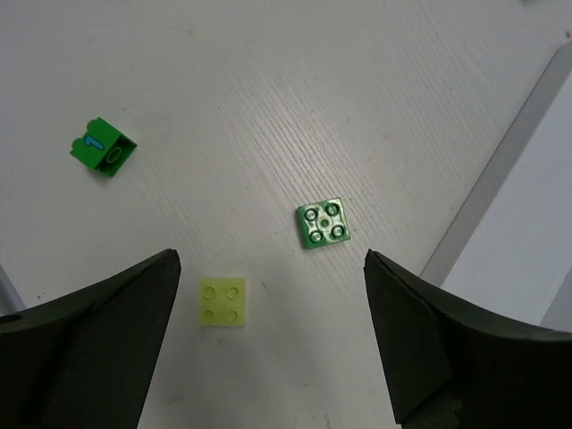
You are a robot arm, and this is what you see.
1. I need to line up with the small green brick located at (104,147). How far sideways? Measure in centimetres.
Looks like 11.6 centimetres left.
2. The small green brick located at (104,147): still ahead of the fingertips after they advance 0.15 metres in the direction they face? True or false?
false
